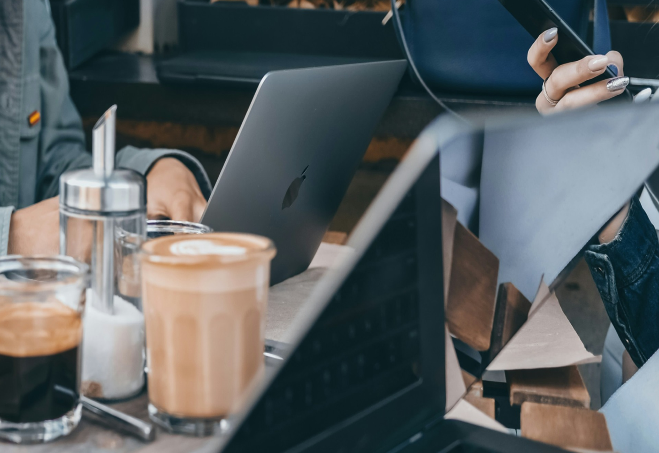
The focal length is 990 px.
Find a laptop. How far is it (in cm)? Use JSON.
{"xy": [300, 156], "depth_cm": 85.2}
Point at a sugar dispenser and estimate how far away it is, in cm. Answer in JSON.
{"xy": [111, 263], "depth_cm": 66.8}
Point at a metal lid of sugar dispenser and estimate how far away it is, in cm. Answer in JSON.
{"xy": [103, 177], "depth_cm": 64.9}
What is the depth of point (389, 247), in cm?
54.8
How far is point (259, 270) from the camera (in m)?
0.618
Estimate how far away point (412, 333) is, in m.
0.565
